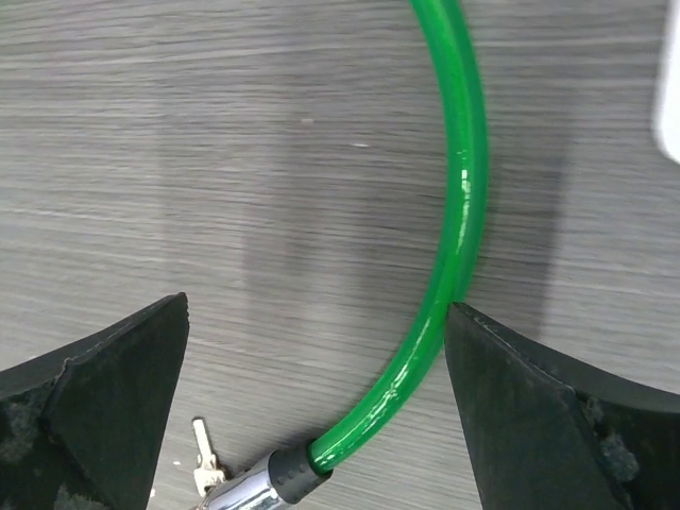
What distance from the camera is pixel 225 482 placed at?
19.9 centimetres

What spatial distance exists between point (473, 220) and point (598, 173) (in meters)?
0.040

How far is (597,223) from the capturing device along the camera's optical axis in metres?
0.146

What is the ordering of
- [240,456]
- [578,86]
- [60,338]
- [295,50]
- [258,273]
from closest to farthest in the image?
[578,86] < [295,50] < [258,273] < [240,456] < [60,338]

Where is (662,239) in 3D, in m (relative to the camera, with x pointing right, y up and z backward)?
(0.097, 0.005, -0.142)

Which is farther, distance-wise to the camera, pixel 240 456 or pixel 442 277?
pixel 240 456

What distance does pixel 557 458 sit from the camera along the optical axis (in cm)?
7.9

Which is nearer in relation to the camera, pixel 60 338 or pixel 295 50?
pixel 295 50

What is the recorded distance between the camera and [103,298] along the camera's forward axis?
215mm

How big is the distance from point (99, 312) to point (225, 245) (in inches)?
3.25

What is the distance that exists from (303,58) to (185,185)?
2.76 inches

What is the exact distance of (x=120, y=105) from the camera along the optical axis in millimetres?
190

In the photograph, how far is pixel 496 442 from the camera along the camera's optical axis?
10.5 centimetres

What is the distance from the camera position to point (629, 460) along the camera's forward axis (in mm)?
61

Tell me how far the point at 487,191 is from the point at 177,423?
17.5 centimetres

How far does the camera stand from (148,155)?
0.190 meters

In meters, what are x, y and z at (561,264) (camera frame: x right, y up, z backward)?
(0.072, -0.003, -0.152)

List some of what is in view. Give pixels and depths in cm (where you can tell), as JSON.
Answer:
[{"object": "green cable lock", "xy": [458, 213]}, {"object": "small key", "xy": [205, 455], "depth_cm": 21.5}]
